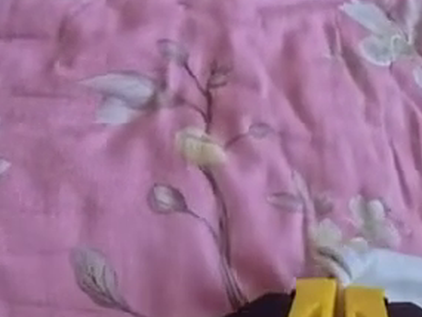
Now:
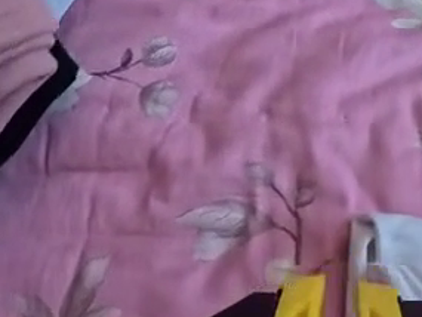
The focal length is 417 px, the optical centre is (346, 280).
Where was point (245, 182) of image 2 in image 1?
[157, 58]
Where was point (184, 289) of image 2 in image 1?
[83, 148]
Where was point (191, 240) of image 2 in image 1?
[95, 104]
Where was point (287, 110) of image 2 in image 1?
[206, 4]
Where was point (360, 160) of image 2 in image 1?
[274, 59]
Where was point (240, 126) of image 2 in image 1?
[157, 11]
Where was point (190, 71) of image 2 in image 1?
out of view
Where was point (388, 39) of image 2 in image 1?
out of view
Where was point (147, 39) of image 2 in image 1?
out of view
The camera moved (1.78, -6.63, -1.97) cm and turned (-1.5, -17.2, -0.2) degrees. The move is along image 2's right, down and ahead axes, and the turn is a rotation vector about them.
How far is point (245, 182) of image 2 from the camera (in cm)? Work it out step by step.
In image 1: (157, 58)
Lens distortion: too large to triangulate
Estimated depth: about 22.4 cm
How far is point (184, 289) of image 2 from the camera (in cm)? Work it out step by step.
In image 1: (83, 148)
Lens distortion: too large to triangulate
Estimated depth: about 19.9 cm
